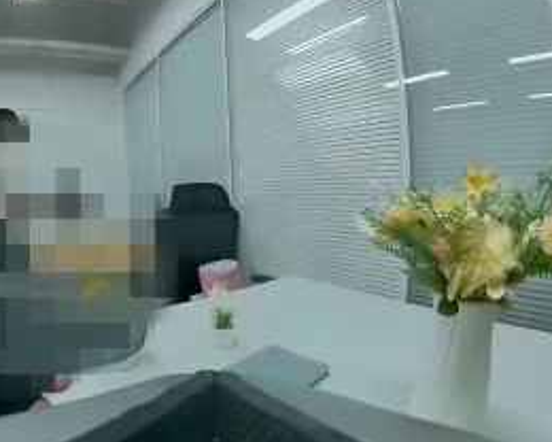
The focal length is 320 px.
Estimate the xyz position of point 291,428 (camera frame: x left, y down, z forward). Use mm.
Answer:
(-5, 46, 66)

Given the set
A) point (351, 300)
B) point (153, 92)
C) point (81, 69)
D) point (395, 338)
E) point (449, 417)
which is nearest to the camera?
point (449, 417)

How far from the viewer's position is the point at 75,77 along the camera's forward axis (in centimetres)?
301.5

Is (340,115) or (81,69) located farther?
(81,69)

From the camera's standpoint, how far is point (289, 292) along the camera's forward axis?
3.493ft

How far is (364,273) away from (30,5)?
397.5cm

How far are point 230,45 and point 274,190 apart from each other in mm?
985

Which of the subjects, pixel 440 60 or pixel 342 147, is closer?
pixel 440 60

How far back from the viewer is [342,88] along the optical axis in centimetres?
131.9

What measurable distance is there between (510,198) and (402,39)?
108.2 centimetres

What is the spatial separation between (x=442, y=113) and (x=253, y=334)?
948 millimetres

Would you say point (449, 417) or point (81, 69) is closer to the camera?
point (449, 417)

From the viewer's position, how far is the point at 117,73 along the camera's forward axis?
3337 mm

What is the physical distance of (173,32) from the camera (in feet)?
7.678

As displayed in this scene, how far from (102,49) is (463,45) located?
3.490 metres

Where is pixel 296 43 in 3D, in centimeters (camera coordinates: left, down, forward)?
(-11.8, -87.1, 146.7)

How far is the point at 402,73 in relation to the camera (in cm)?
112.2

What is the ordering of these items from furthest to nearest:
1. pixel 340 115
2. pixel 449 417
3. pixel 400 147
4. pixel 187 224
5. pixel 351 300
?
1. pixel 187 224
2. pixel 340 115
3. pixel 400 147
4. pixel 351 300
5. pixel 449 417

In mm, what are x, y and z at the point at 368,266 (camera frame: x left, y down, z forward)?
(-383, 188, 1318)

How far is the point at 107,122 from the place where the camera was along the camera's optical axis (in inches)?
130.27

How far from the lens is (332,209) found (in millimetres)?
1427

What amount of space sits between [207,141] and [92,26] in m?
2.349

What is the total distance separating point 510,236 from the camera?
0.261 m
